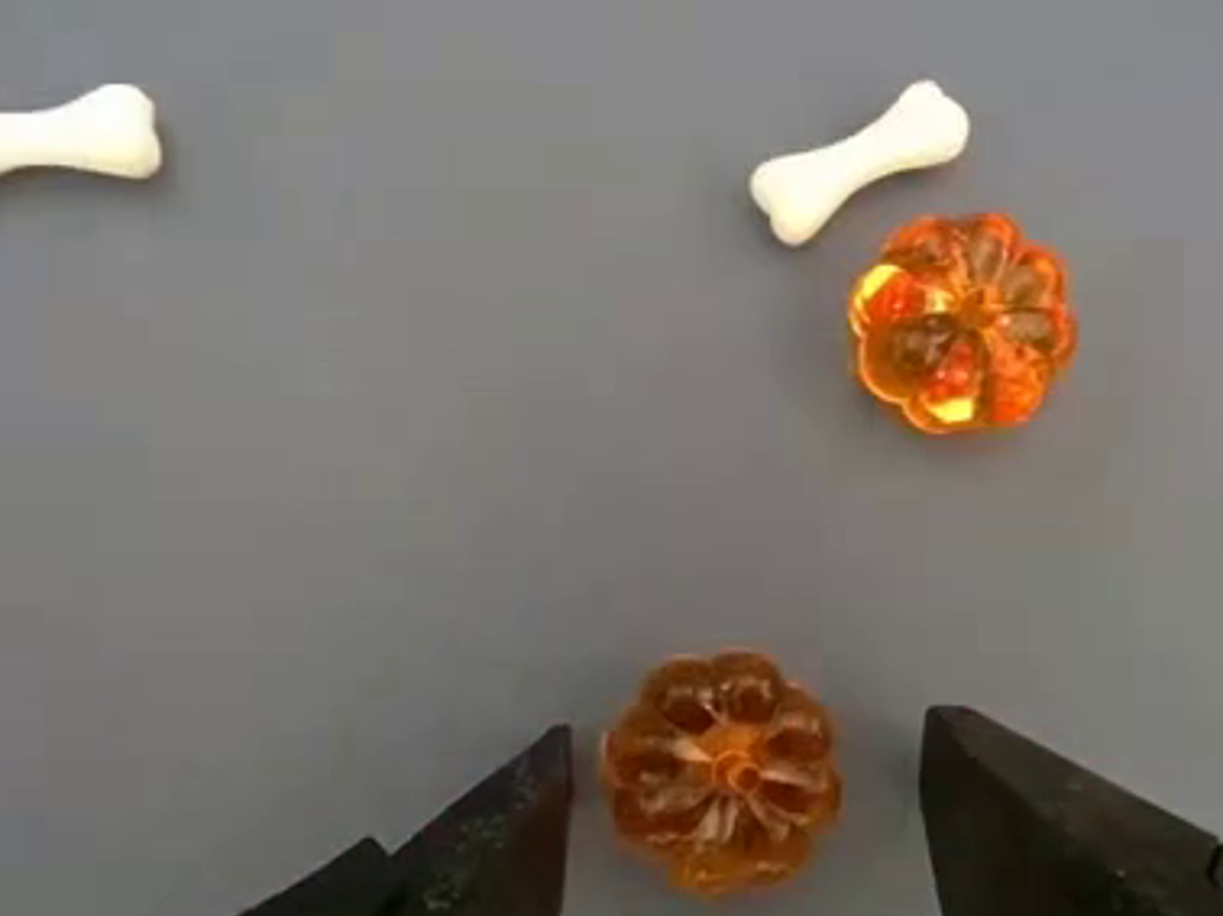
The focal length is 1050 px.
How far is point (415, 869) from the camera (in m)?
0.069
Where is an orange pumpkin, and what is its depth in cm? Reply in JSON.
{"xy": [719, 775], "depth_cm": 10.0}
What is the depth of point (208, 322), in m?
0.103
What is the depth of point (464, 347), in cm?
10.6
